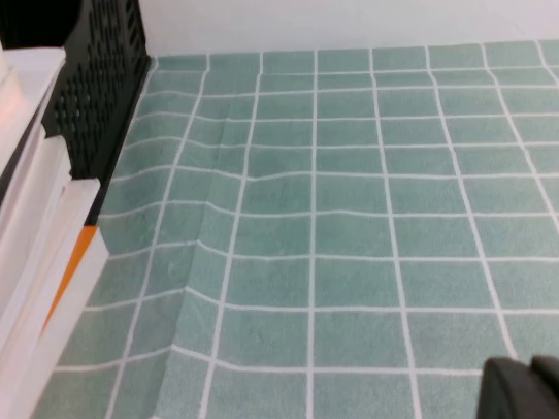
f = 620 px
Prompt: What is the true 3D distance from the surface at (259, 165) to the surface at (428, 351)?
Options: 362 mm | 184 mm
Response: 184 mm

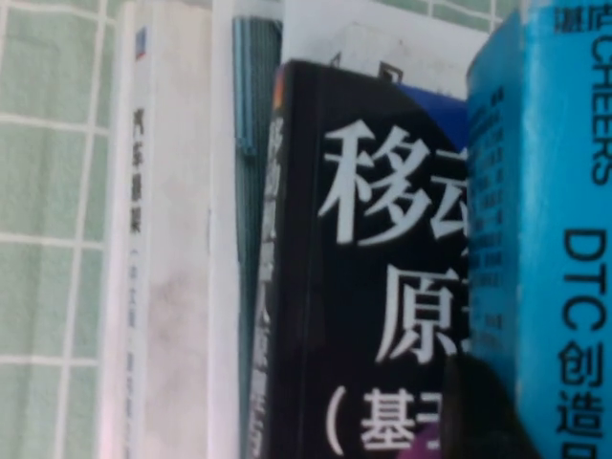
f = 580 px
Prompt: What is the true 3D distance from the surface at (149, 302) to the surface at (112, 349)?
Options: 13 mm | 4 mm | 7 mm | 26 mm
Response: 26 mm

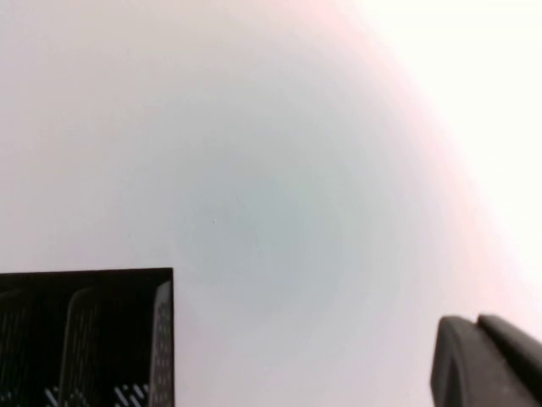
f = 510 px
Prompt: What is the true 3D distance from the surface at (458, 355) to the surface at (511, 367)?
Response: 9 mm

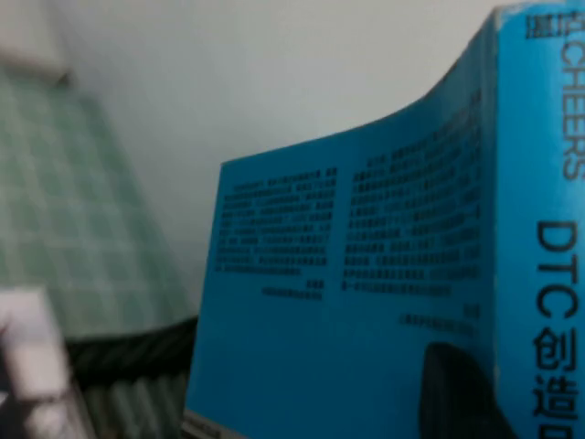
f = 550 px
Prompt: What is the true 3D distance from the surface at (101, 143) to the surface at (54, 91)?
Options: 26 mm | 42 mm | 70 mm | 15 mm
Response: 70 mm

